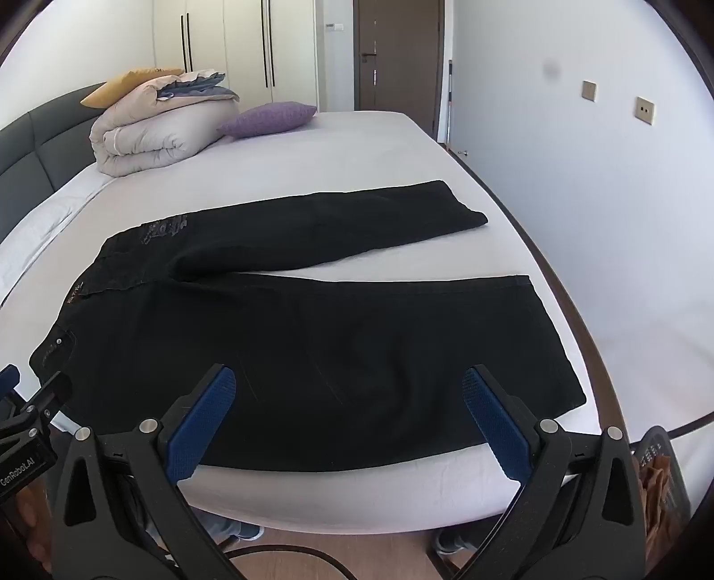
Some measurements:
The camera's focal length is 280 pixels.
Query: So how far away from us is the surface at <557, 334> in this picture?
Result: About 28.2 cm from the camera.
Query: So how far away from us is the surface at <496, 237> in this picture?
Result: About 42.4 cm from the camera.
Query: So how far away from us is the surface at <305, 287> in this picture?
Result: About 35.6 cm from the camera.
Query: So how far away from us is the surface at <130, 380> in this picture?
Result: About 24.9 cm from the camera.
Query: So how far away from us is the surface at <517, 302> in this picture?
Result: About 32.3 cm from the camera.
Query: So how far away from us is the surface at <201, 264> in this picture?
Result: About 37.7 cm from the camera.
